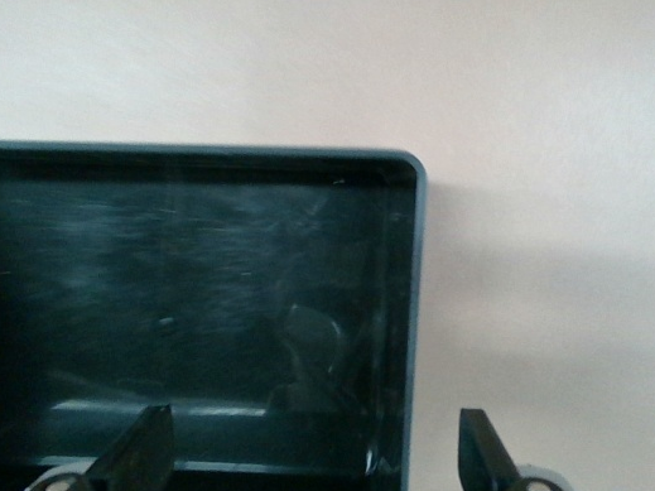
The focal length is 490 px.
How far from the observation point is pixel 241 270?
32.2cm

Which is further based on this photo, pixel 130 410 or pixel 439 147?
pixel 130 410

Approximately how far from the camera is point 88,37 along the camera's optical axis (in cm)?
31.4

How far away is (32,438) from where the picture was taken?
0.35m

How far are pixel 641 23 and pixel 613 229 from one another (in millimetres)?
130

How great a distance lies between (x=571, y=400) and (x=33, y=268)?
378 mm

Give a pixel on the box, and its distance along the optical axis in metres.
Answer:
[173,279], 0.326 metres

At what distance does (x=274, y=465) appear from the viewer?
1.114 feet

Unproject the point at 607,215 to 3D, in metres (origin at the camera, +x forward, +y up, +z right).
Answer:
(0.313, 0.020, 0.186)

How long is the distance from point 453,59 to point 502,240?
121mm

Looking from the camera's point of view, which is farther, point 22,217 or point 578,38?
point 22,217

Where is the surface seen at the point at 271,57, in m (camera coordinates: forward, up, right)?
(0.310, 0.119, -0.035)

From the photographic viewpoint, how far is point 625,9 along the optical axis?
291 mm

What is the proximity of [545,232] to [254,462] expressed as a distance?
253 mm

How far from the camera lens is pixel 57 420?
1.136ft

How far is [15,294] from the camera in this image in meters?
0.34

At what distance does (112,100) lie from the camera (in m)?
0.32
